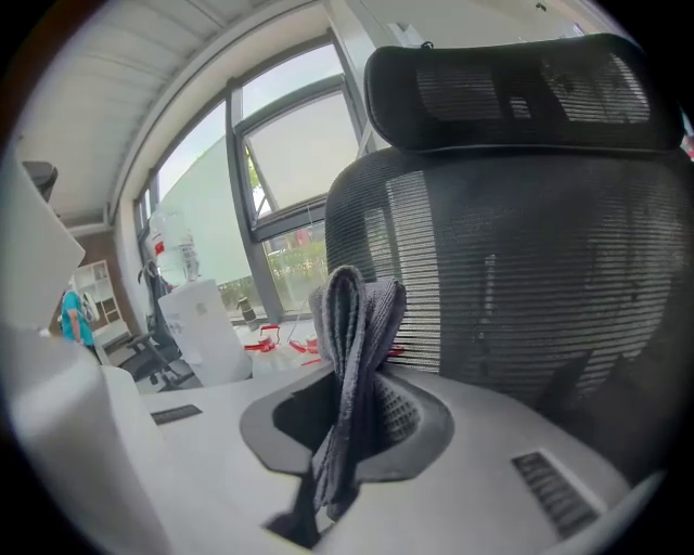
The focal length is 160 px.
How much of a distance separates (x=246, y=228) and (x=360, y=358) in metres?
1.241

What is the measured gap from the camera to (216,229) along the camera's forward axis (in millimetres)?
1143

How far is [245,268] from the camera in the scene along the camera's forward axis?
1.216 metres

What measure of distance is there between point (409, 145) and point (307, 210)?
0.929m

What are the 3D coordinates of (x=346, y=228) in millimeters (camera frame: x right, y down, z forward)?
(-5, -59, 180)

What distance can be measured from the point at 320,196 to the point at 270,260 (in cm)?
61.5

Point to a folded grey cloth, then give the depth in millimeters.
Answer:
[354, 357], 86 millimeters

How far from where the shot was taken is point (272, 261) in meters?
1.172

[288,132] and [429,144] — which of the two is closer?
[429,144]

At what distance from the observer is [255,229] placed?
1.025 metres

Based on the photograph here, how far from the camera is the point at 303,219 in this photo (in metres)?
0.966

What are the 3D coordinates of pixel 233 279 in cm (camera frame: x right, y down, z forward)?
(-104.4, -1.2, 128.3)

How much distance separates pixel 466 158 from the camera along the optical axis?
106 mm

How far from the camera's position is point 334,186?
0.629ft

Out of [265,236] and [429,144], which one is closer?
[429,144]

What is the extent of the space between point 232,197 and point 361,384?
4.535 ft

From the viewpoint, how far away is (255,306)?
1.324 meters

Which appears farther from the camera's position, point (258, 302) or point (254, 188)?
point (258, 302)
